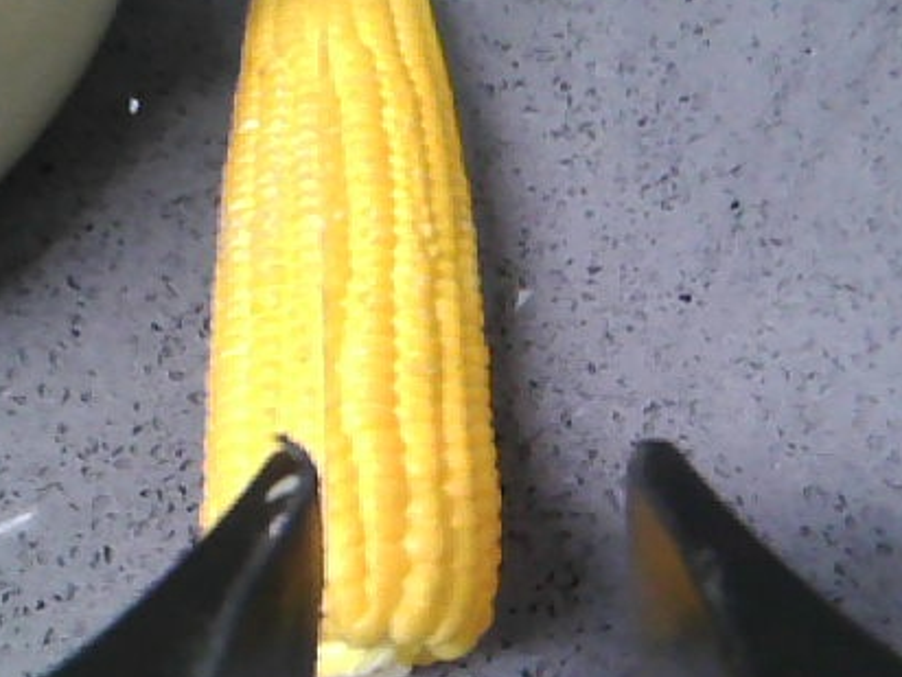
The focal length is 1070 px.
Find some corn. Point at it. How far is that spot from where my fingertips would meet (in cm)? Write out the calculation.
Where the fingertips would meet: at (481, 518), depth ≈ 11.7 cm
Corn: at (347, 283), depth ≈ 18.4 cm
Ahead = object depth - fingertip depth = 18.4 - 11.7 = 6.7 cm
Right of the fingertips ≈ -2.3 cm
Down from the fingertips ≈ -2.2 cm
Total distance = √(ahead² + right² + down²) = √(6.7² + (-2.3)² + (-2.2)²) = 7.4 cm
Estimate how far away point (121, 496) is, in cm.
21.3
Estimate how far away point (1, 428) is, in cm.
22.0
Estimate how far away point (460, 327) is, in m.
0.191
